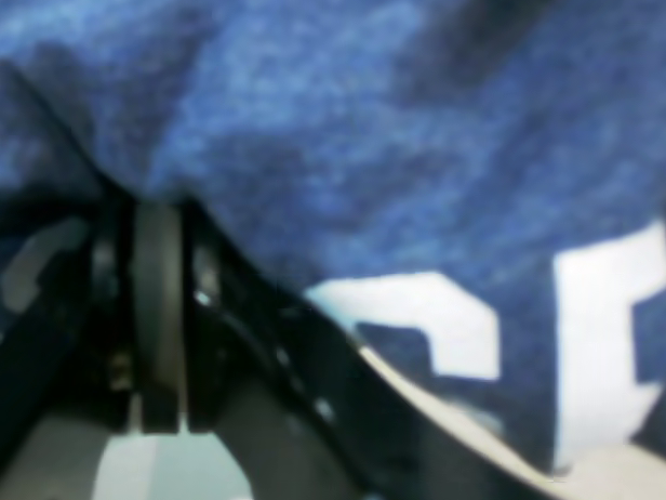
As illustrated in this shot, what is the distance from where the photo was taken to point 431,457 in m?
0.061

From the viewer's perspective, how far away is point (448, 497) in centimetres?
5.6

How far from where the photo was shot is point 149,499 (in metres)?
0.149

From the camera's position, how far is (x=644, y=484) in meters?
0.165

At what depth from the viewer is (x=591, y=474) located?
163mm

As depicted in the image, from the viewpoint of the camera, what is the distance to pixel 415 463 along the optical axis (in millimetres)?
59
